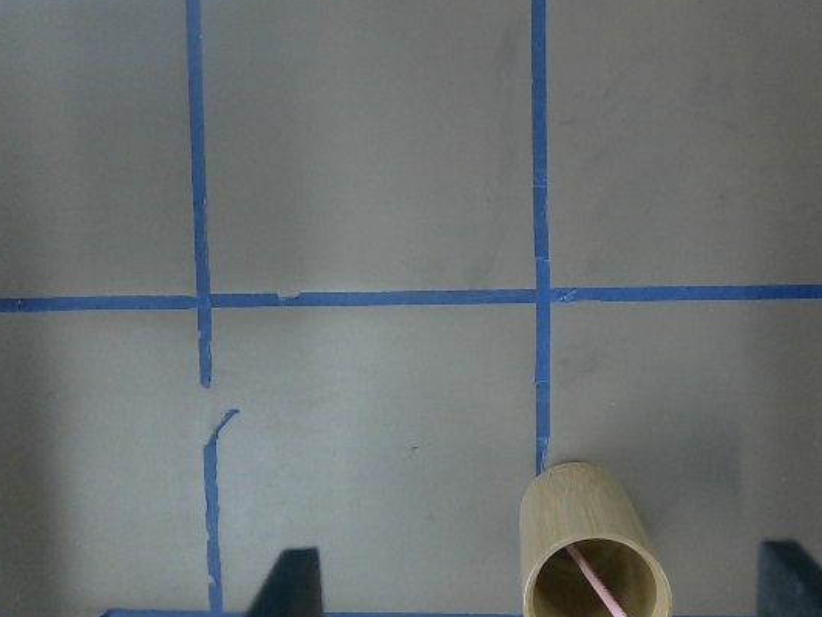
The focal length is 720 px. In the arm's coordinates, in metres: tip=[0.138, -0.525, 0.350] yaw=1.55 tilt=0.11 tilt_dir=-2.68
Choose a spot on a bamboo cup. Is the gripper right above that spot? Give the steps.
Bamboo cup: at (574, 504)
Where the gripper would land: (527, 374)
Gap right in the picture: about 0.026 m
Gap up in the picture: about -0.070 m
Picture right, in the arm's axes = (cos(yaw), sin(yaw)) = (cos(1.55), sin(1.55)) = (0.021, 1.000)
Picture up, in the arm's axes = (-sin(yaw), cos(yaw)) = (-1.000, 0.021)
Move = gap right * picture right + gap up * picture up = 0.026 * (0.021, 1.000) + (-0.070) * (-1.000, 0.021) = (0.071, 0.025) m
New position = tip + move = (0.138, -0.525) + (0.071, 0.025) = (0.209, -0.500) m
Distance to move = sqrt(0.071^2 + 0.025^2) = 0.075 m
Lined up (within 0.02 m)? 0.075 >= 0.02, so no
